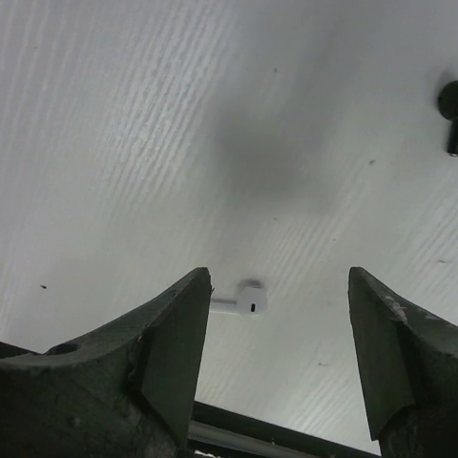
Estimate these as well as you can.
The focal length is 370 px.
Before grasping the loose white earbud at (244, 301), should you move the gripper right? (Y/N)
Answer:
N
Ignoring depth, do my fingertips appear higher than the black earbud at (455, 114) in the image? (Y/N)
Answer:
N
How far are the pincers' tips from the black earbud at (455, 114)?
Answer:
roughly 0.099m
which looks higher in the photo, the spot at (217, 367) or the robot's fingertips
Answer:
the robot's fingertips
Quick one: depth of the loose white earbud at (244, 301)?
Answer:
roughly 0.195m
